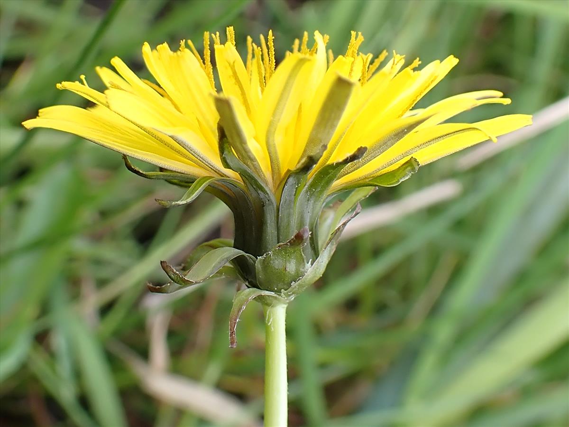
Question: Grasp planning: width of the yellow petal @ x=437, y=143? I need it in inches.
Answer: 0.1 inches

Question: Compute the depth of the yellow petal @ x=437, y=143 in camera coordinates.
[A] 2.6 inches
[B] 4.8 inches
Answer: [A] 2.6 inches

Question: Actual length of the yellow petal @ x=437, y=143, please. I need it in inches.
Answer: 0.6 inches

